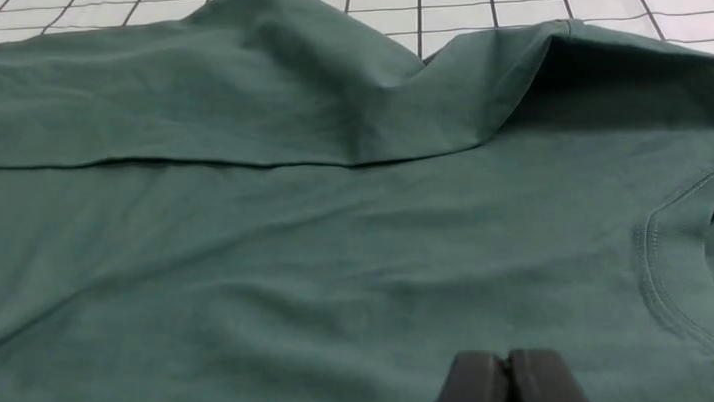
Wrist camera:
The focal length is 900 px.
estimated depth of point (x=246, y=387) (millimeters)	329
point (x=617, y=238) distance from point (x=686, y=216) (millimeters)	32
point (x=681, y=136) range from camera (millimeters)	422
point (x=246, y=387) / point (x=62, y=277) distance (millimeters)	110
straight-line distance point (x=611, y=262) to point (x=66, y=251) (millimeters)	231
range to point (x=62, y=277) (millimeters)	395
farther object (point (x=66, y=251) | point (x=611, y=262))	point (x=66, y=251)
point (x=617, y=238) depth estimate (millimeters)	367
